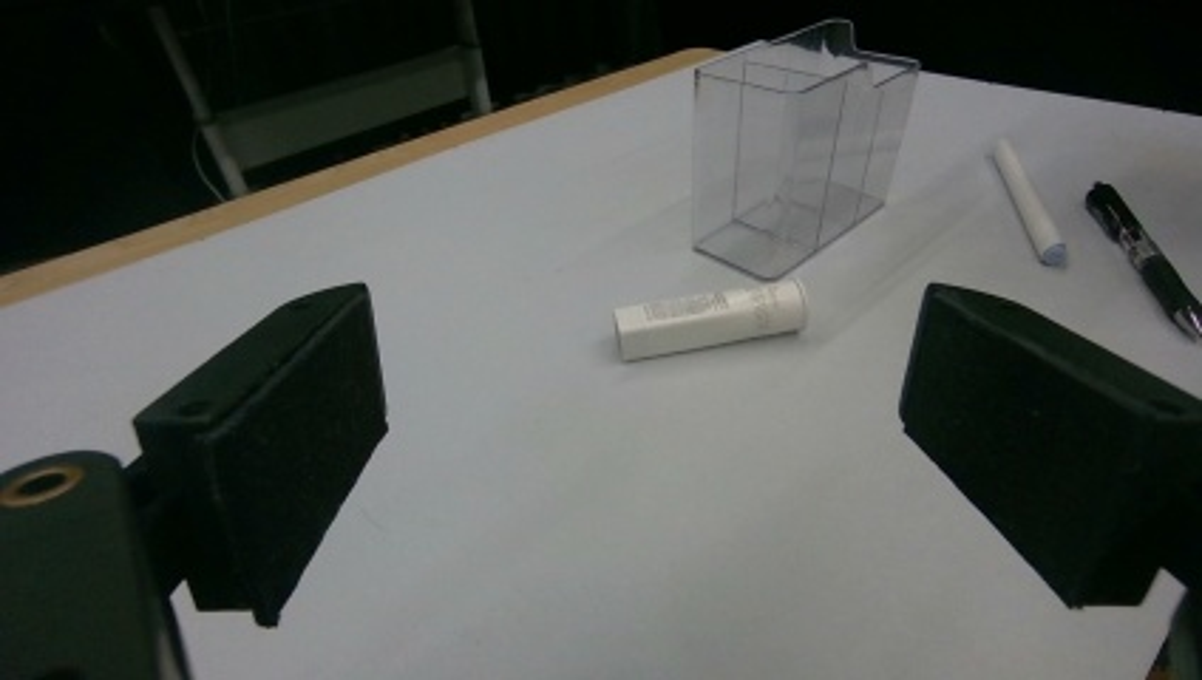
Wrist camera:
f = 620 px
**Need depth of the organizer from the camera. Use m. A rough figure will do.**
Its depth is about 0.29 m.

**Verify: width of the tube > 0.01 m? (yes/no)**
yes

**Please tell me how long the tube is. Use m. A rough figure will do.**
I'd put the tube at 0.09 m.

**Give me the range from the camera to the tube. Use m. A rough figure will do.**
Roughly 0.28 m.

